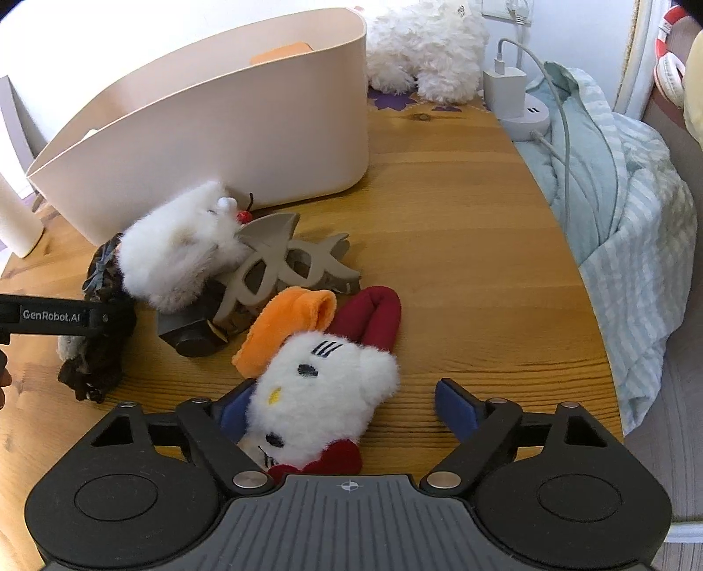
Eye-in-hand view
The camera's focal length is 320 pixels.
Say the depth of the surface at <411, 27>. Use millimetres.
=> It's 241 mm away.
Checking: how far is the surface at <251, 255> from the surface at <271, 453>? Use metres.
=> 0.116 m or so.
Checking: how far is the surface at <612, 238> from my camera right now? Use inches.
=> Approximately 10.2 in.
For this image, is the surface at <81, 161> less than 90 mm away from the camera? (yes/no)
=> no
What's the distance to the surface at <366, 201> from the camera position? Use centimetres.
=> Maybe 23.4 cm.
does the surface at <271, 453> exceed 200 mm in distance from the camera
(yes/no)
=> no
